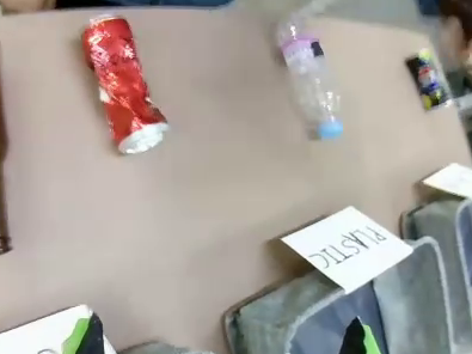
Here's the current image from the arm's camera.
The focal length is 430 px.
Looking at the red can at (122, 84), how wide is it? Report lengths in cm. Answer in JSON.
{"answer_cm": 4.4}
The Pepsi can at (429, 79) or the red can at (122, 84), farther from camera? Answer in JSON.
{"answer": "Pepsi can"}
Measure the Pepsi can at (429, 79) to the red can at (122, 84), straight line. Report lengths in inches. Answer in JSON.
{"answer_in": 25.9}
